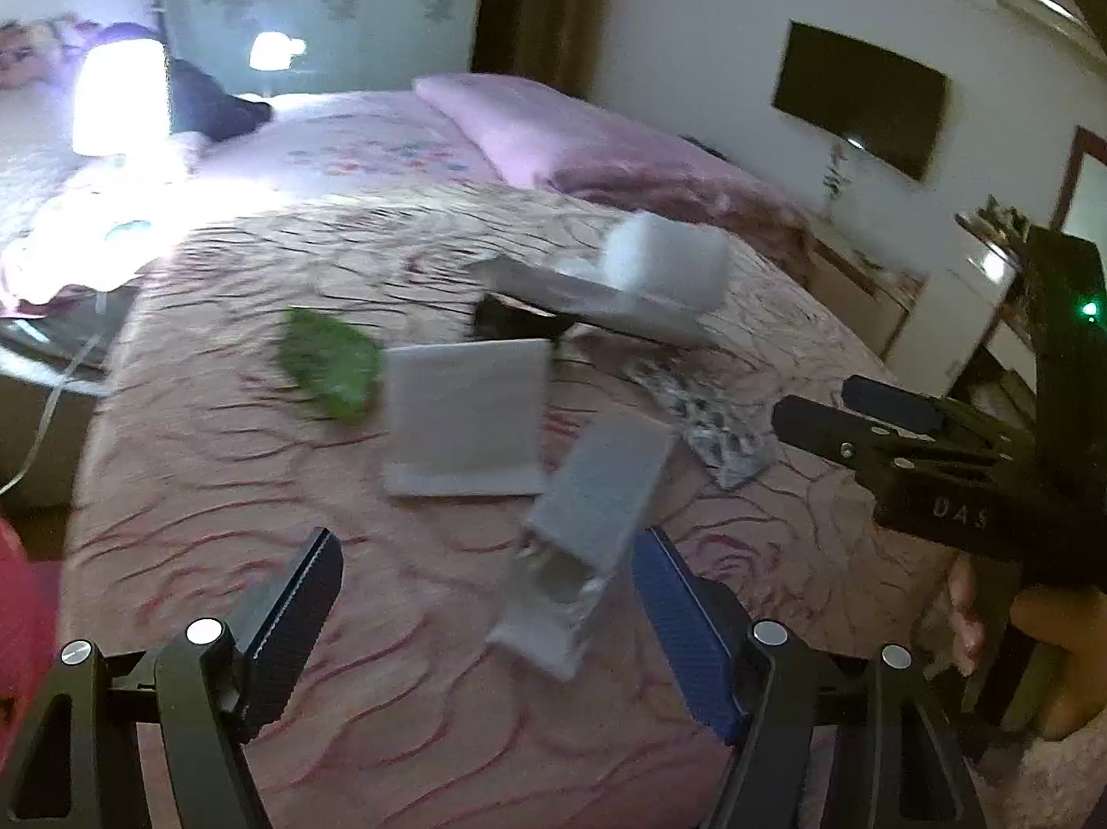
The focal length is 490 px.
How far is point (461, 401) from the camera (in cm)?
17.7
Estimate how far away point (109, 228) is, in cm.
66.0
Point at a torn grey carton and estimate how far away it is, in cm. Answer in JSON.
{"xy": [601, 497], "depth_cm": 15.9}
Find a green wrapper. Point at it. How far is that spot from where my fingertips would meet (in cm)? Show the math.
Where the fingertips would meet: at (483, 540), depth ≈ 13.1 cm
Green wrapper: at (327, 364), depth ≈ 20.5 cm
Ahead = object depth - fingertip depth = 20.5 - 13.1 = 7.4 cm
Right of the fingertips ≈ -6.9 cm
Down from the fingertips ≈ -5.7 cm
Total distance = √(ahead² + right² + down²) = √(7.4² + (-6.9)² + (-5.7)²) = 11.6 cm
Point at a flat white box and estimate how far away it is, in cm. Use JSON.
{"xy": [468, 419], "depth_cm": 18.0}
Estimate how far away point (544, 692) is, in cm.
13.5
